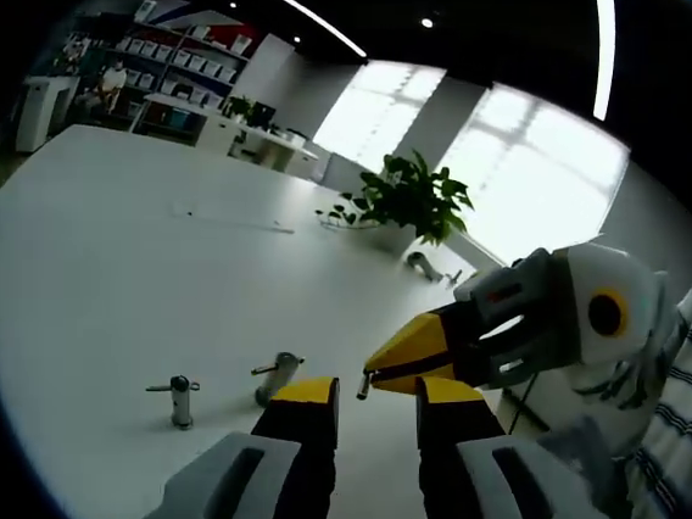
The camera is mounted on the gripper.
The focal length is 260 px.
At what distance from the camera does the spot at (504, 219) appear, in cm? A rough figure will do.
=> I'd say 211 centimeters.
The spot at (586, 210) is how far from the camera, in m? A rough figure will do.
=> Maybe 1.55 meters.
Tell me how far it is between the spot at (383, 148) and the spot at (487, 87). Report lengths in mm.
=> My estimate is 1615 millimeters.
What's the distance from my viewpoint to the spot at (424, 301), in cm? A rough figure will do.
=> Close to 65 centimeters.
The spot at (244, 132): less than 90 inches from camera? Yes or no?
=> no
